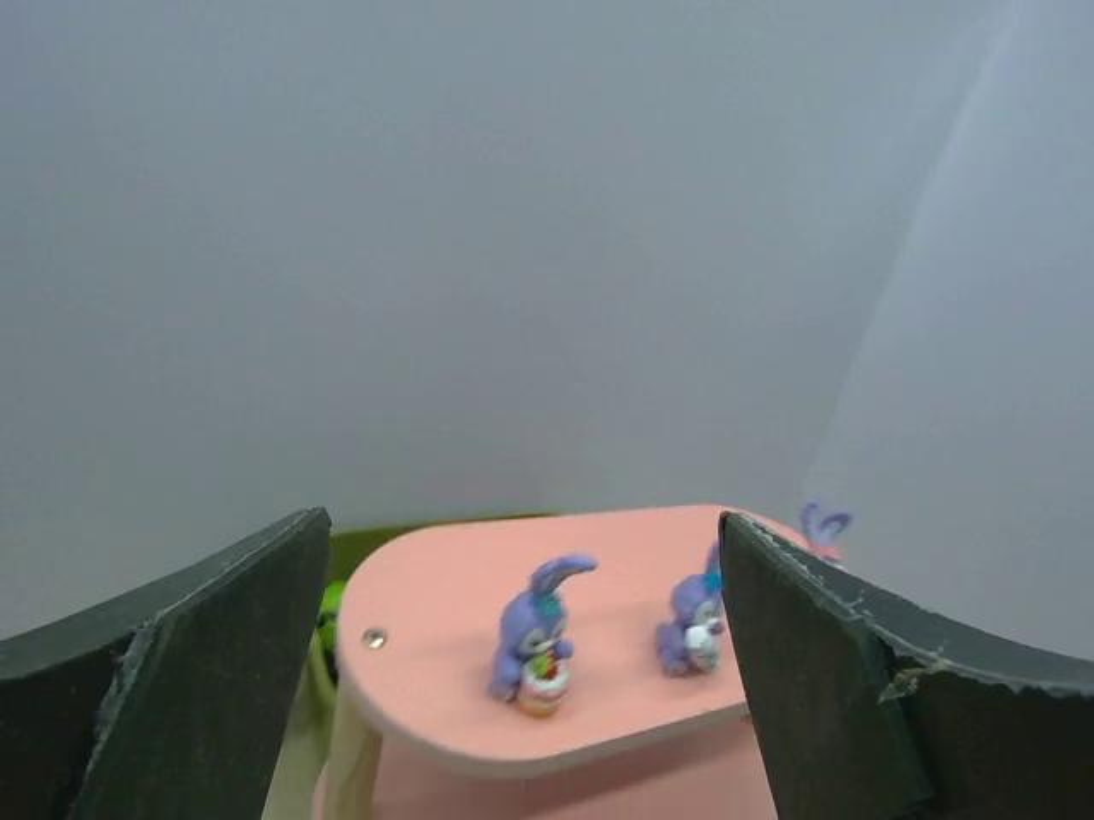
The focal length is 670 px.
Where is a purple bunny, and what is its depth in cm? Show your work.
Location: (534, 619)
Endpoints: (501, 616), (560, 632)
Size in pixels = sqrt((560 - 501)**2 + (632 - 616)**2) = 61 px
Physical size ~ 3.2 cm
Distance from the camera = focal length * physical size / size in pixels = 670 * 3.2 / 61 = 35.1 cm
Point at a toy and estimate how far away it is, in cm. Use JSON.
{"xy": [823, 528], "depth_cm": 46.0}
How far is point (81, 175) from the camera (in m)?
0.500
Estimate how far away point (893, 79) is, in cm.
79.1
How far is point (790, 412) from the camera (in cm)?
100.5
